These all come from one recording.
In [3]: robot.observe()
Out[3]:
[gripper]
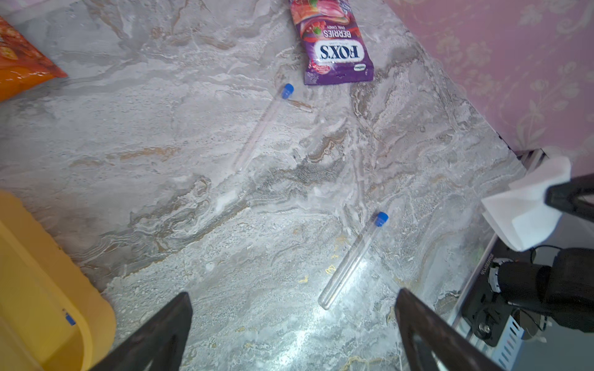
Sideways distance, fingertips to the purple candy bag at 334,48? 67 millimeters to the right
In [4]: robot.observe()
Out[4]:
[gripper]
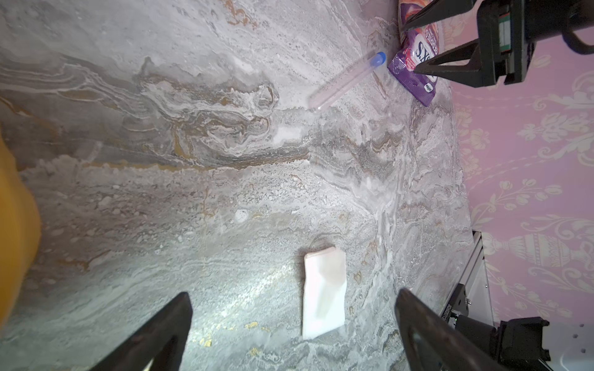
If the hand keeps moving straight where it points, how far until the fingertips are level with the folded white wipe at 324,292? 77 millimeters
